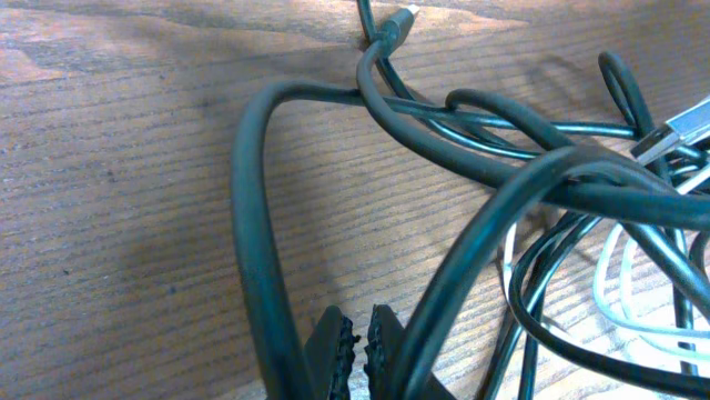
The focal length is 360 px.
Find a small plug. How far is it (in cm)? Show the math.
Pixel: (395, 28)
Edge pixels: (382, 22), (407, 34)
Size in the image = √((407 − 382)² + (34 − 22)²) = 28 px
Real size ≈ 1.2 cm
Depth = focal length × real size ÷ size in the image = 360 × 1.2 ÷ 28 = 15.4 cm
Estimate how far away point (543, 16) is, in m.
0.19
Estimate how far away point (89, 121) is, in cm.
11.5
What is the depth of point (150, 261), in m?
0.11
